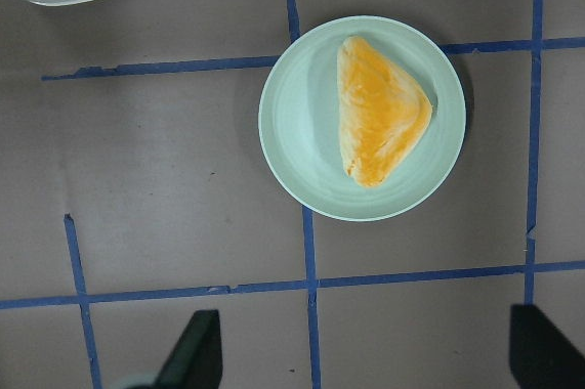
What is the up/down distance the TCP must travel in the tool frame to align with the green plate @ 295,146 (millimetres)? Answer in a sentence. Relative to where the jaws point in the wrist view, the green plate @ 295,146 is 25 mm up.
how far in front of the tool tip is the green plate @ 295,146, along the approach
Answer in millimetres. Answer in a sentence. Counting only the direction the gripper points, the green plate @ 295,146 is ahead of the jaw tips by 313 mm.
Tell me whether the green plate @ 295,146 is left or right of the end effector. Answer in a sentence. In the photo, the green plate @ 295,146 is found to the left of the gripper.
